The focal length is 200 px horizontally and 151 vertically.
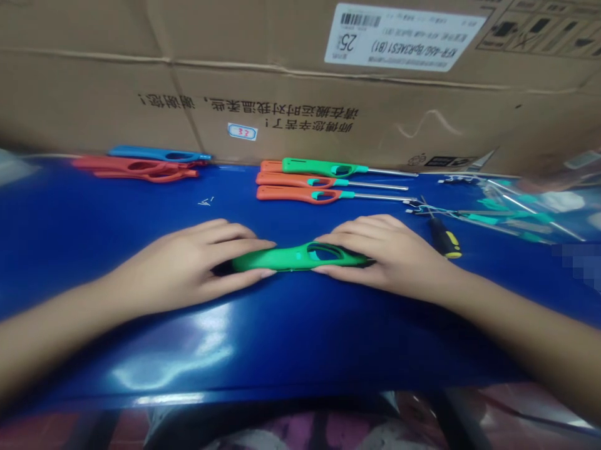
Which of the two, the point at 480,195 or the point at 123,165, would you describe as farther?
the point at 480,195

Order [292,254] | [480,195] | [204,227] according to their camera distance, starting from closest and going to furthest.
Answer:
[204,227], [292,254], [480,195]

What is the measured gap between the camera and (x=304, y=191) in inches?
12.57

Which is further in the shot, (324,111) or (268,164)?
(268,164)

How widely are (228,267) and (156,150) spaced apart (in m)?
0.276

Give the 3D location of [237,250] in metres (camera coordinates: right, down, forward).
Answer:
(-0.057, 0.029, 0.174)

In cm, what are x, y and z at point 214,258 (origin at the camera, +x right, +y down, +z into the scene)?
(-7.2, 3.7, 16.2)

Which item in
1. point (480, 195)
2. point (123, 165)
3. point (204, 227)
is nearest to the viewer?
point (204, 227)

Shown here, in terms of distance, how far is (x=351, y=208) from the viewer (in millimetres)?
330

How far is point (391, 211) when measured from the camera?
34.0 centimetres

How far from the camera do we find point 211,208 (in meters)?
0.293

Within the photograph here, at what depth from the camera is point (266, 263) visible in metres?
0.216

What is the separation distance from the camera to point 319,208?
319mm

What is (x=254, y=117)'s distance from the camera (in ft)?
0.916

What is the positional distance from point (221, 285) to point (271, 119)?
0.295 m

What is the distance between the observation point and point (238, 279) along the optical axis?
0.183m

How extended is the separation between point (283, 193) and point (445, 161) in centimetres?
33.1

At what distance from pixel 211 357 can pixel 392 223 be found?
28.0 cm

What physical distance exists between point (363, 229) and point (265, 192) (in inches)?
6.48

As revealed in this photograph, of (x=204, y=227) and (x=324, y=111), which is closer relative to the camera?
(x=204, y=227)

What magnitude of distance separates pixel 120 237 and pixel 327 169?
1.160ft

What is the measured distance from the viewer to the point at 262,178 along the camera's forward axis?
1.064 ft

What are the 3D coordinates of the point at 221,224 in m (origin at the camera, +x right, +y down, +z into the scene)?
(-0.080, -0.001, 0.198)
